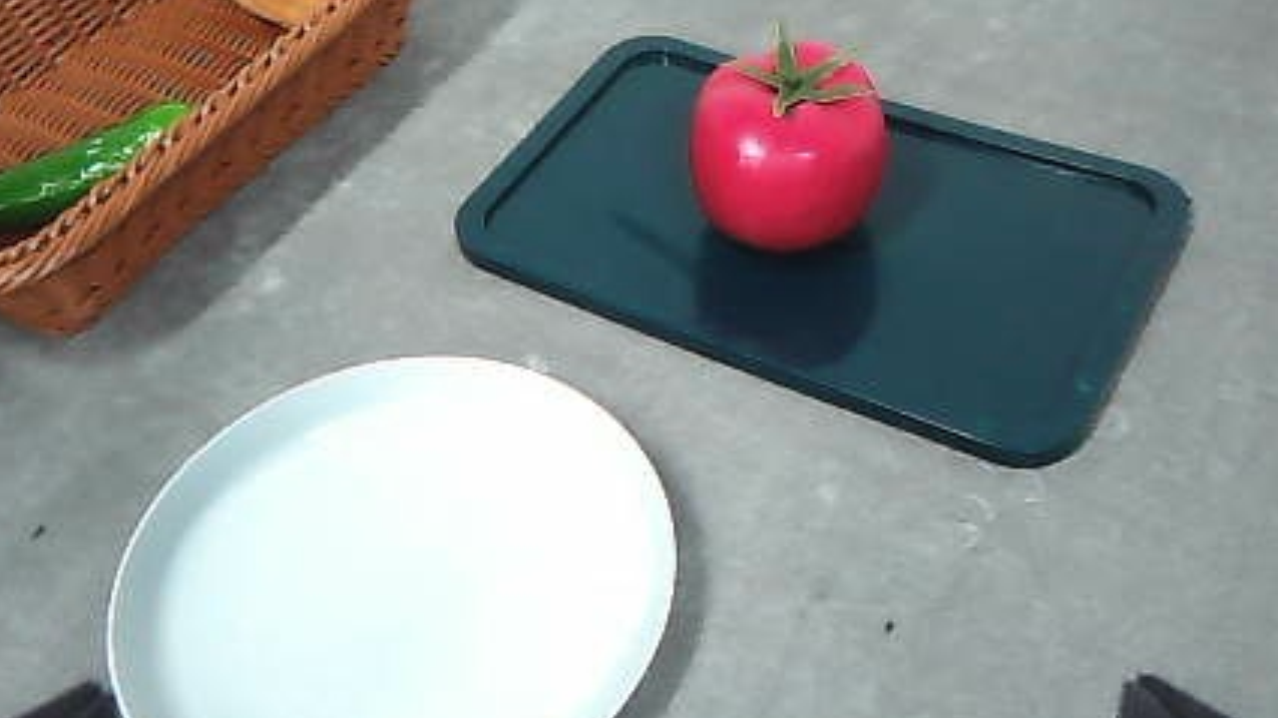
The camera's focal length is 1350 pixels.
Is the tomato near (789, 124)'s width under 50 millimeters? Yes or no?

no

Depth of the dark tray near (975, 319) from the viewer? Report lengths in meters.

about 0.51 meters

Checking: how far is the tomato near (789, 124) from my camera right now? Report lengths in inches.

about 20 inches

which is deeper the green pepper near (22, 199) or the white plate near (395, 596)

the green pepper

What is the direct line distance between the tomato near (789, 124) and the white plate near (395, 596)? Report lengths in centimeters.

about 22 centimeters

